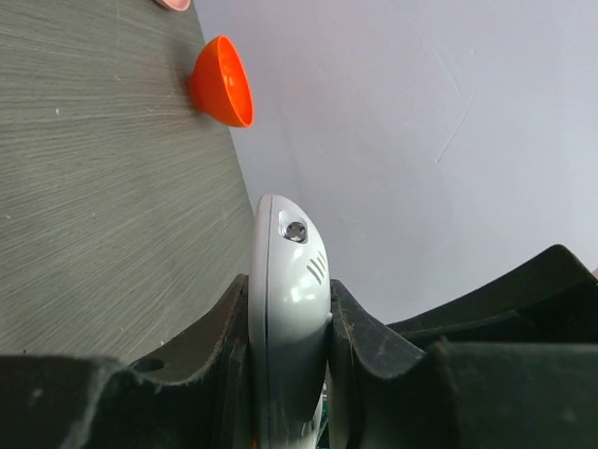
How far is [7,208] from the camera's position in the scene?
227 mm

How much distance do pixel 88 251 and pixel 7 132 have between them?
3.40 inches

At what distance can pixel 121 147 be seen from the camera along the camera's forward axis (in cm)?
34.6

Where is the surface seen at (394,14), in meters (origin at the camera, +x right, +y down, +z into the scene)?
(0.139, -0.305, 0.608)

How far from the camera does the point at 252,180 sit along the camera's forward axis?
27.23 inches

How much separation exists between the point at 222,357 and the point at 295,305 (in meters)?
0.019

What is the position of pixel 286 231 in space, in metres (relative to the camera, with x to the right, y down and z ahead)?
(-0.003, 0.002, 0.100)

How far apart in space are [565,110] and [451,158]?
176mm

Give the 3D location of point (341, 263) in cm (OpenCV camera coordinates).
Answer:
(7.4, 6.8, 72.1)

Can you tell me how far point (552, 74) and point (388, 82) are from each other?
238 mm

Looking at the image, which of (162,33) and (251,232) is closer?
(162,33)

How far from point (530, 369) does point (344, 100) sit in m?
0.648

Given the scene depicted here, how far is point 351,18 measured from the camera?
61.5 centimetres

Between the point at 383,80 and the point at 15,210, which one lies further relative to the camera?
the point at 383,80

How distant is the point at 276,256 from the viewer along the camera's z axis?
93mm

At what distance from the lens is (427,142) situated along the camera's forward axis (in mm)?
653

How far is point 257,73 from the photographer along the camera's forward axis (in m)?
0.647

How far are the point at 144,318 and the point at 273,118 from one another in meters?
0.422

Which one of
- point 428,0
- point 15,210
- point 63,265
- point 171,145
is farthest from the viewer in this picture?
point 428,0

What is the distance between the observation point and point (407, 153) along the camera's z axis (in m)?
0.659

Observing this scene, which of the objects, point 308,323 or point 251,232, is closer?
point 308,323

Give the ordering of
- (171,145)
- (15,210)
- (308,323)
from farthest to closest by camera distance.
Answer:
(171,145), (15,210), (308,323)

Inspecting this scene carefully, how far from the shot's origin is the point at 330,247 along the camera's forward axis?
0.714 meters
